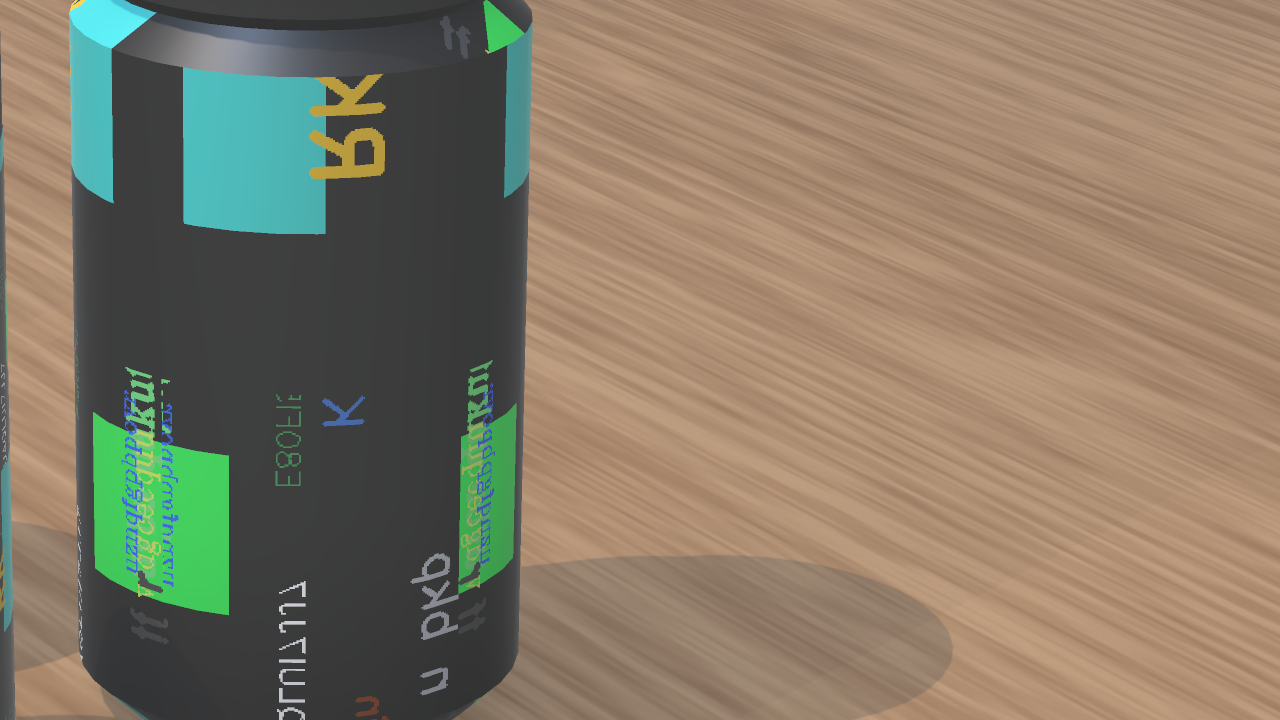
### In this image, is pixel (527, 351) over 53 centimetres away from the camera?
Yes.

### Looking at this photo, would you say pixel (1198, 179) is nearer to the camera than pixel (471, 7)?
No.

### Report the depth value at pixel (145, 34). Use cm. Say it as you would aloud.
Fifty-seven centimetres.

### What's the as-the-crow-flies distance from pixel (527, 351) to pixel (1198, 179)? Use cm. Say it as you would aloud.
Seventeen centimetres.

### Report the depth value at pixel (466, 697). Use cm. Say it as you would aloud.
Sixty-one centimetres.

### Checking: how far is pixel (536, 262) from my camera right now? Use cm. Say it as you would aloud.
Eighty-one centimetres.

### How far does pixel (376, 411) lie from the point of view of this shot? Use cm. Say it as you would aloud.
Fifty-eight centimetres.

